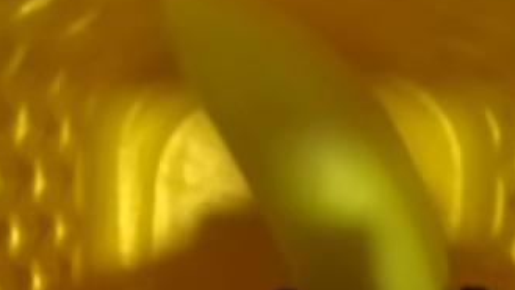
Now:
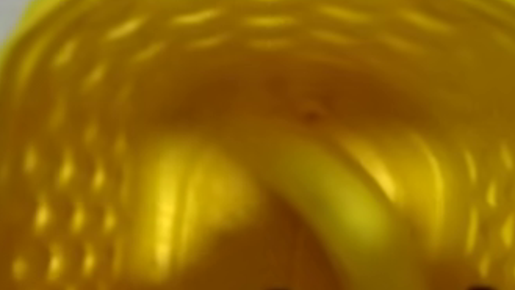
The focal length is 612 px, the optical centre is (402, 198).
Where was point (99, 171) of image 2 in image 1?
[38, 173]
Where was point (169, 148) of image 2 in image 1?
[128, 132]
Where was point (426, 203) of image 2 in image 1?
[442, 172]
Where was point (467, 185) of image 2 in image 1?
[490, 151]
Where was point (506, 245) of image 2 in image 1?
out of view
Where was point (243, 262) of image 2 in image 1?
[227, 261]
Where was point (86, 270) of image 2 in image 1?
out of view
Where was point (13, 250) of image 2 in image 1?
out of view
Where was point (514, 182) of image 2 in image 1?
out of view
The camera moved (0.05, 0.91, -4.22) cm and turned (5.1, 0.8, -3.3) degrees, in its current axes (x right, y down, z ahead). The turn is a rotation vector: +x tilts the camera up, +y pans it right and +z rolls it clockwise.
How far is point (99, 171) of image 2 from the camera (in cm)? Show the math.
Same point in image 1: (38, 173)
Lens distortion: too large to triangulate
Depth: about 18.4 cm
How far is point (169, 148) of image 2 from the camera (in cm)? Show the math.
Same point in image 1: (128, 132)
Lens distortion: too large to triangulate
Depth: about 22.4 cm
